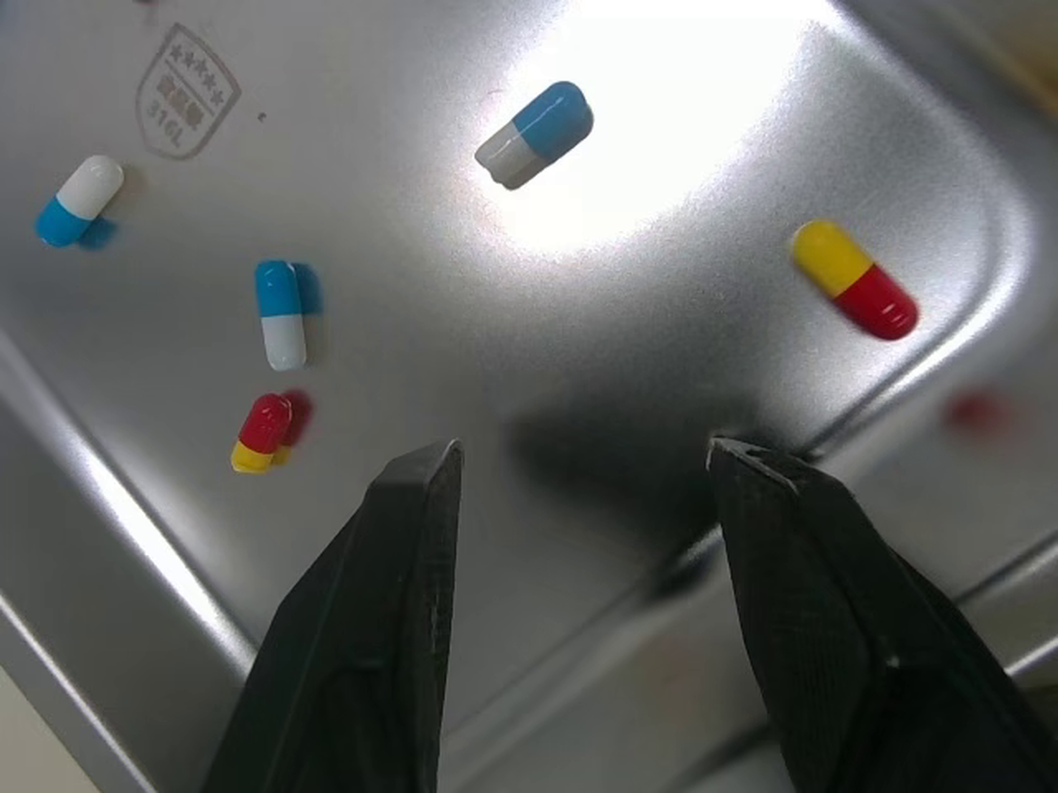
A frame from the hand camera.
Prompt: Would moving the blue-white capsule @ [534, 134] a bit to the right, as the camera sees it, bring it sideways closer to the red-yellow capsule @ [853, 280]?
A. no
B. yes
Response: B

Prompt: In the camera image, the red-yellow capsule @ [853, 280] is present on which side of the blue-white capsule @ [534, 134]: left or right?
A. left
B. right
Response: B

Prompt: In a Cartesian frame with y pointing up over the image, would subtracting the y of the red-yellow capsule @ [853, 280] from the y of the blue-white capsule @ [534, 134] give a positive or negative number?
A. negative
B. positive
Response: B

